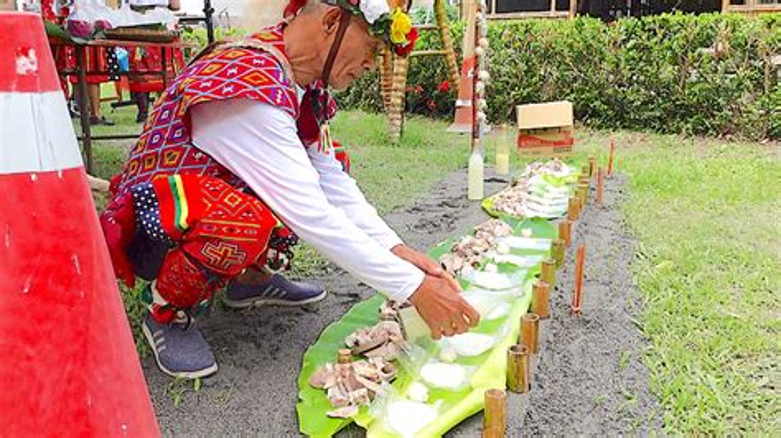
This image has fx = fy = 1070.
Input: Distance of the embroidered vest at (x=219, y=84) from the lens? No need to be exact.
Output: 2.4 metres
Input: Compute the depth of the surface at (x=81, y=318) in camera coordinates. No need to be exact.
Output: 2.0 metres
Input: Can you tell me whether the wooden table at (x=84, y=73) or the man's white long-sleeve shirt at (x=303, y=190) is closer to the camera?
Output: The man's white long-sleeve shirt
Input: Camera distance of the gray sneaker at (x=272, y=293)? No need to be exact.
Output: 3.1 metres
